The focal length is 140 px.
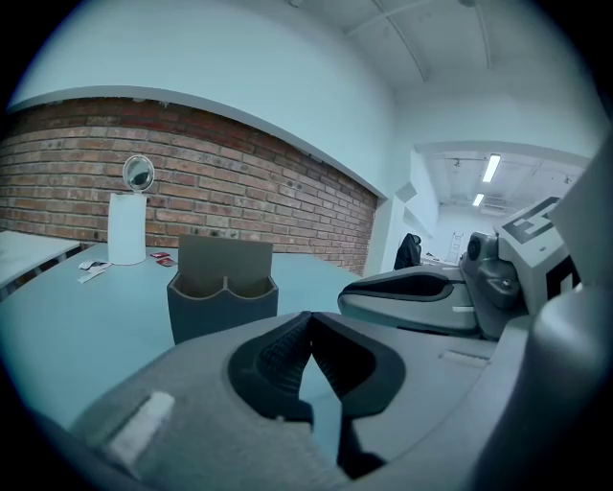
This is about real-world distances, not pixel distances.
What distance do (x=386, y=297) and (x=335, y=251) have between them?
1.10 meters

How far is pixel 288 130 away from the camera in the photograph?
604 mm

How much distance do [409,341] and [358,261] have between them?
1.47 meters

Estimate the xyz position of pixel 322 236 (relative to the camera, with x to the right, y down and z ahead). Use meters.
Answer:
(0.106, -0.054, 1.050)

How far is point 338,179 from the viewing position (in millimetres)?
1045

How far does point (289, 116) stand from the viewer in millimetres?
585

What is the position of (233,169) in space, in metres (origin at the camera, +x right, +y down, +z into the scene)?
(-0.361, -0.361, 0.609)

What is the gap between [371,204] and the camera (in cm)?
139.0

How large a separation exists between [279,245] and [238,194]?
1.195 ft

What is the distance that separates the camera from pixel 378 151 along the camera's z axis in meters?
1.12

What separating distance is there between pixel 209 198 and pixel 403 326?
0.76 m

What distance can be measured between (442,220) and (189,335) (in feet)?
14.46

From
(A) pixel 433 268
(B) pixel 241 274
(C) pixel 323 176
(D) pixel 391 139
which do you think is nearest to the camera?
(A) pixel 433 268

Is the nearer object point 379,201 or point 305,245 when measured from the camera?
point 305,245

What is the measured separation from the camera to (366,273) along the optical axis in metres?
1.50

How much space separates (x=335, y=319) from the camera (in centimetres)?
9.1

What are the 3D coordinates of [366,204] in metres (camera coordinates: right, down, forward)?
(0.573, -0.382, 1.333)

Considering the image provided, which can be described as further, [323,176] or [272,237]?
[323,176]

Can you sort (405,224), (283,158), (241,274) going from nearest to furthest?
(241,274), (283,158), (405,224)

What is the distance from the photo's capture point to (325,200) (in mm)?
1002

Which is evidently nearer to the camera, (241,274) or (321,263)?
(241,274)

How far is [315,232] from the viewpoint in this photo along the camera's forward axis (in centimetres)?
100.4

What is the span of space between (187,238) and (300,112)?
824 mm
